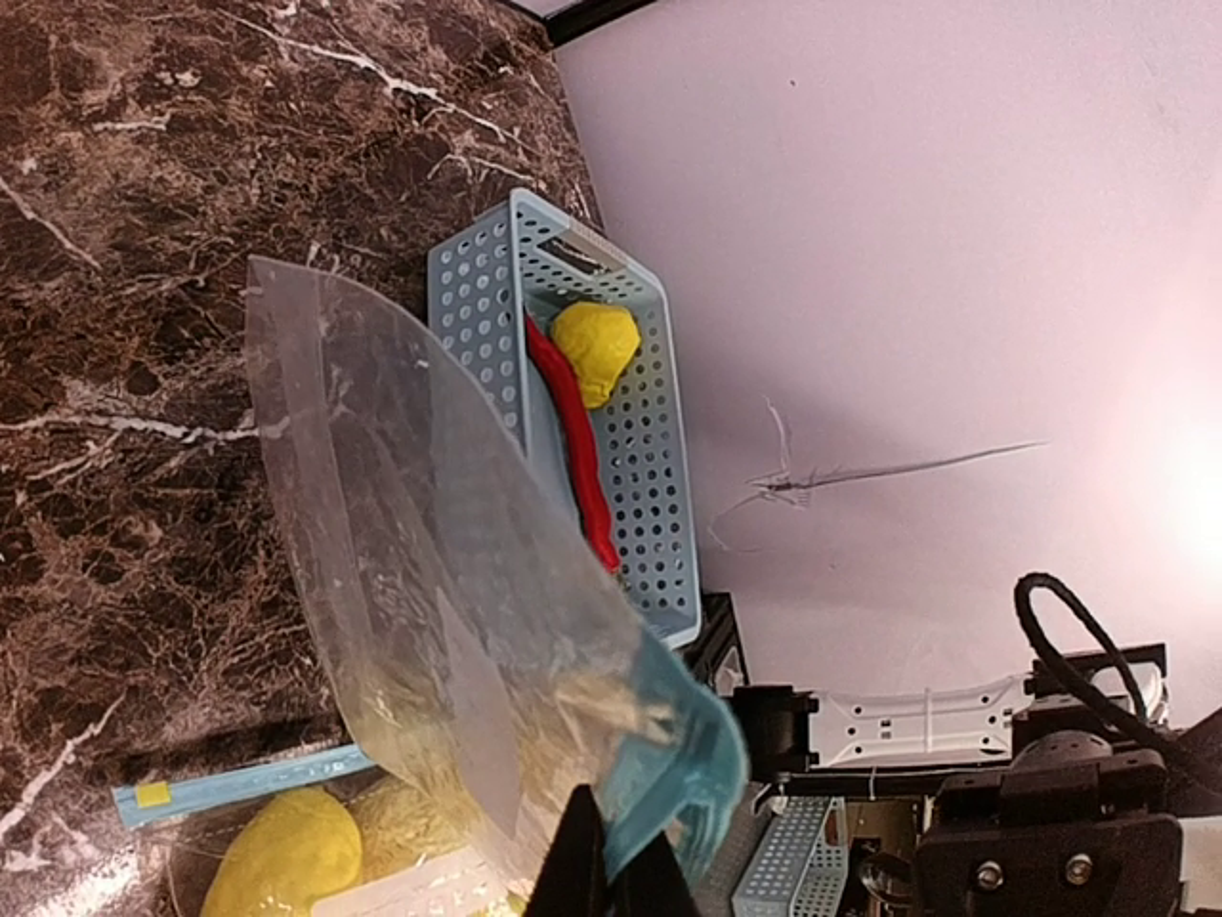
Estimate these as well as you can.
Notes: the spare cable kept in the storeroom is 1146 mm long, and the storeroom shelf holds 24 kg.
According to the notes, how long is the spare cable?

1146 mm

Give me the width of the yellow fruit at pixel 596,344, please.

approximately 2.3 inches

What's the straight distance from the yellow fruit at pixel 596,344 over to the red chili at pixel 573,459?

approximately 3.6 inches

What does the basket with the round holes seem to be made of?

Plastic

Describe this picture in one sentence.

A robot gripper holds part of a clear bag over a brown marble-patterned surface, near a basket with a long red item and a yellow lumpy item in it.

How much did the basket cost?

The photo can't show what the basket cost.

